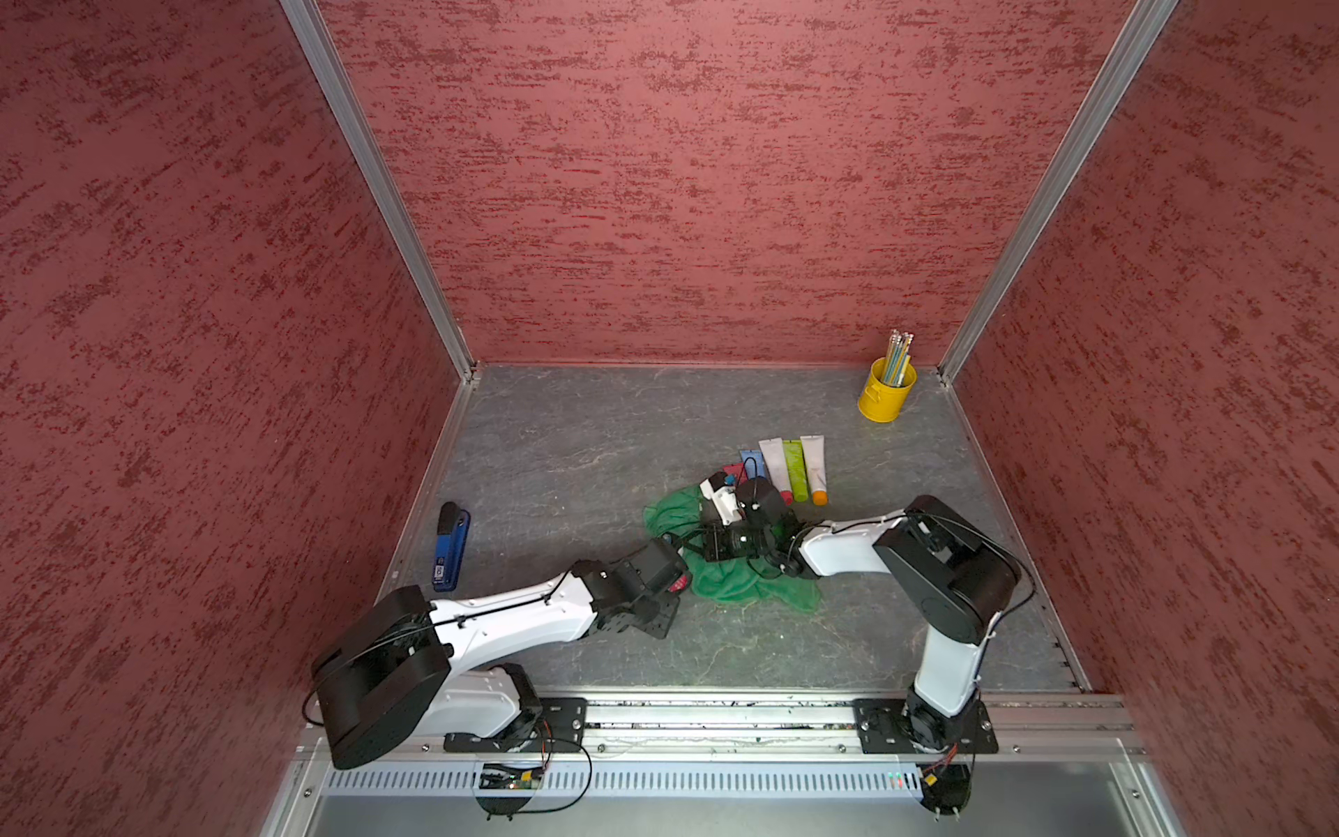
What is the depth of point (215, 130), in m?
0.601
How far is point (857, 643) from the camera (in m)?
0.838
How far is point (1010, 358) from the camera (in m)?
1.045
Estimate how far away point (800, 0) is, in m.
0.711
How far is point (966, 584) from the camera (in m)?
0.497
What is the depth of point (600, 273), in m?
1.059
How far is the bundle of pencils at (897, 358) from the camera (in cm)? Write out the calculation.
Opposite edges: (891, 384), (903, 332)
Physical size ≈ 11.2 cm
Size in pixels = √((903 − 891)² + (384 − 332)²) = 53 px
Focal length ≈ 500 px
Depth = focal length × physical size ÷ size in pixels = 500 × 11.2 ÷ 53 = 105.7 cm
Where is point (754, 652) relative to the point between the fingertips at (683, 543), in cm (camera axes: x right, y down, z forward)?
11.7, 15.6, -8.8
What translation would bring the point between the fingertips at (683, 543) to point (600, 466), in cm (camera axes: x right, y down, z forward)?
-17.3, -12.6, 13.9
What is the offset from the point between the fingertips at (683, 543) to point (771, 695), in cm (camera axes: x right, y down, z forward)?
13.9, 20.4, -12.9
